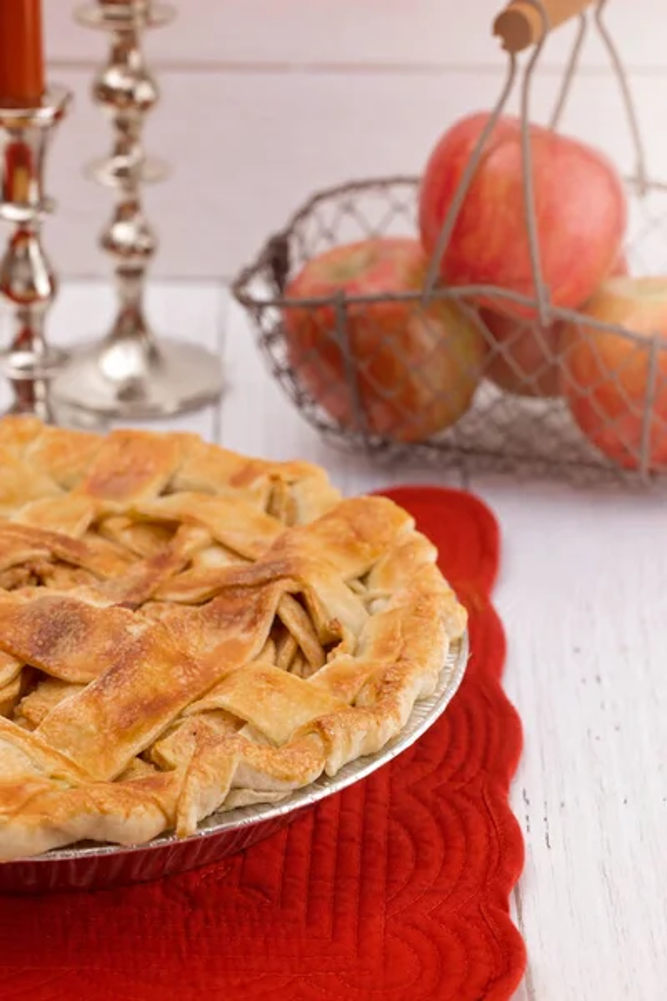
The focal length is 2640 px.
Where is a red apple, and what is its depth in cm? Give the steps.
Position in the image: (382, 342)
Opposite edges: (310, 261), (452, 422)
Span in the image = √((452 − 310)² + (422 − 261)²) = 215 px
True span ≈ 8.7 cm
Distance from the camera = focal length × true span / span in the image = 2640 × 8.7 / 215 = 106.8 cm
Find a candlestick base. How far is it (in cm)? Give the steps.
Position in the image: (139, 379)
Opposite edges: (54, 384), (220, 376)
Span in the image = √((220 − 54)² + (384 − 376)²) = 166 px
True span ≈ 7.4 cm
Distance from the camera = focal length × true span / span in the image = 2640 × 7.4 / 166 = 117.7 cm
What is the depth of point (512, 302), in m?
1.035
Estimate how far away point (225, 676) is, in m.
0.850
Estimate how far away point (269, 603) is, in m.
0.876
